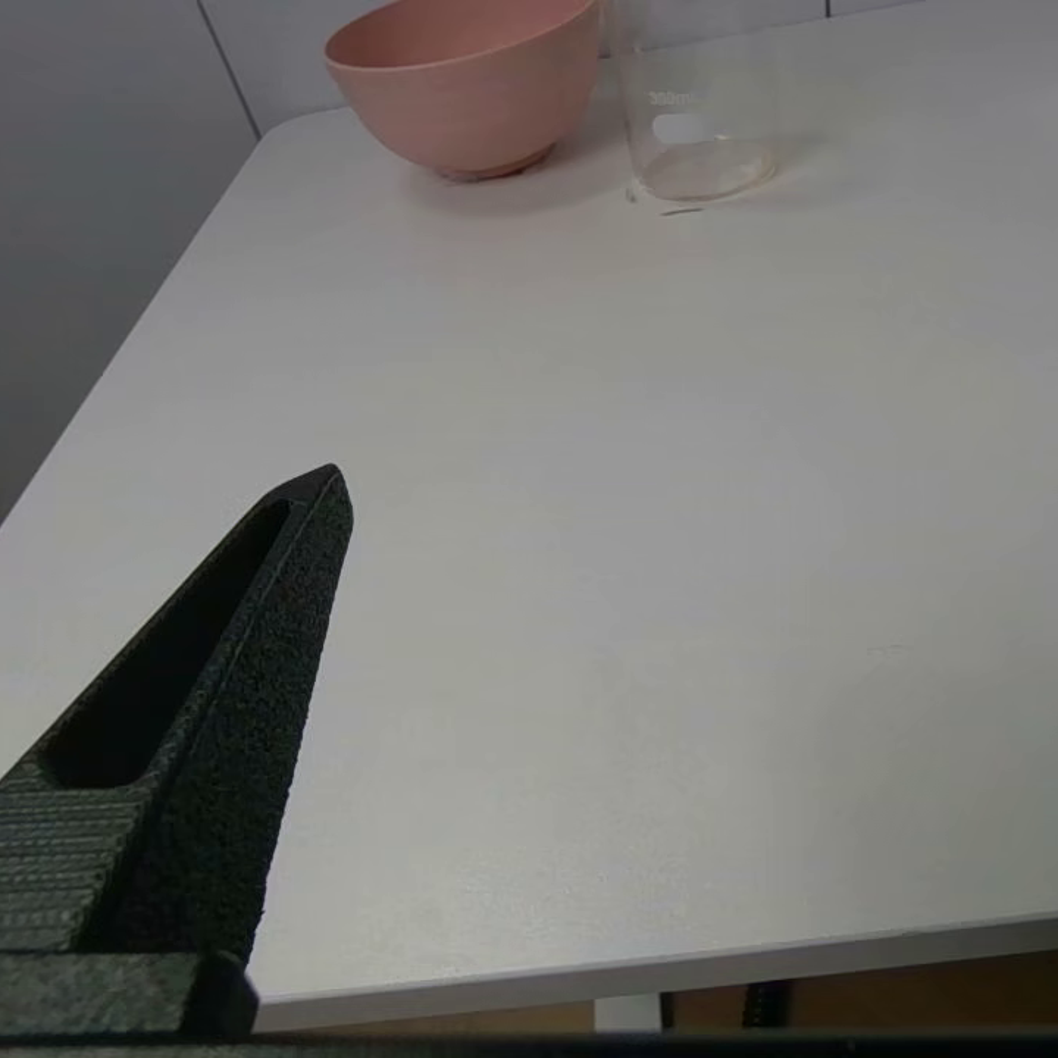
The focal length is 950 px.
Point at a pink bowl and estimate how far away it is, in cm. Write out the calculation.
Location: (462, 71)
Edge pixels: (341, 89), (591, 89)
Size in the image = 591 - 341 = 250 px
Actual size ≈ 12.6 cm
Distance = focal length * actual size / size in the image = 950 * 12.6 / 250 = 47.9 cm
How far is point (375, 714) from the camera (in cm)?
27.5
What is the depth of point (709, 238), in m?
0.427
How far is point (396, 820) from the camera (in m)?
0.250
